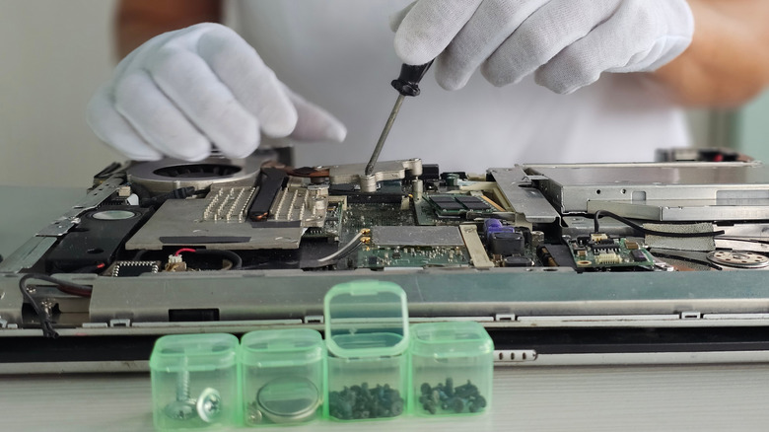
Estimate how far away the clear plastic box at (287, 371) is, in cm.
37.0
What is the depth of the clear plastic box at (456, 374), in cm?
37.6
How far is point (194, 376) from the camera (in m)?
0.367
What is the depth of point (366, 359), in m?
0.371
